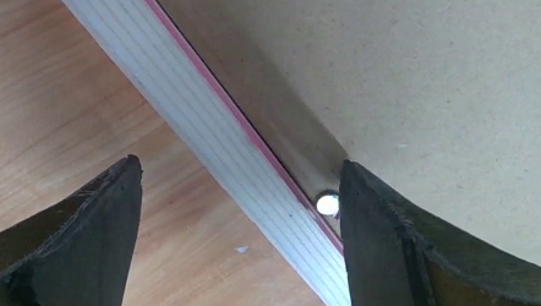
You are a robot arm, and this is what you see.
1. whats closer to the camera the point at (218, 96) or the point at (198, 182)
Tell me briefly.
Should be the point at (218, 96).
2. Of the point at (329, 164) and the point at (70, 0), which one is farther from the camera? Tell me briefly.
Looks like the point at (329, 164).
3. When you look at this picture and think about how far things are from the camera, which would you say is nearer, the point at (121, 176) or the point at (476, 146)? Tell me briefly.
Pretty sure it's the point at (121, 176).
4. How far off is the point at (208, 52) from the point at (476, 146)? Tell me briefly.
Estimated: 86 mm.
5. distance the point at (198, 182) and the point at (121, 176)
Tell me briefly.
It comes to 41 mm.
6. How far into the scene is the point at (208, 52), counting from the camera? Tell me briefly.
Close to 133 mm.
